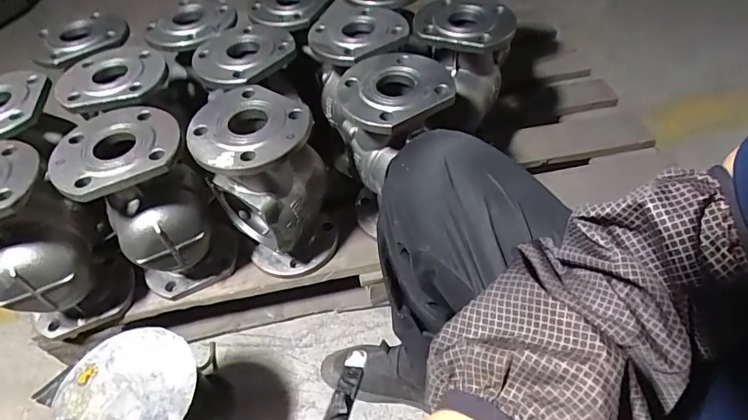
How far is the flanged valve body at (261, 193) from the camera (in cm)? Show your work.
Endpoints: (214, 91), (317, 269)
Real size ≈ 31.5 cm
Size in the image = √((317 - 214)² + (269 - 91)²) = 206 px
Focal length ≈ 440 px
Depth = focal length × real size / size in the image = 440 × 31.5 / 206 = 67.3 cm
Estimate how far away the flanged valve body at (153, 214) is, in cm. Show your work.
Endpoints: (96, 116), (187, 294)
Real size ≈ 29.6 cm
Size in the image = √((187 - 96)² + (294 - 116)²) = 200 px
Depth = focal length × real size / size in the image = 440 × 29.6 / 200 = 65.1 cm
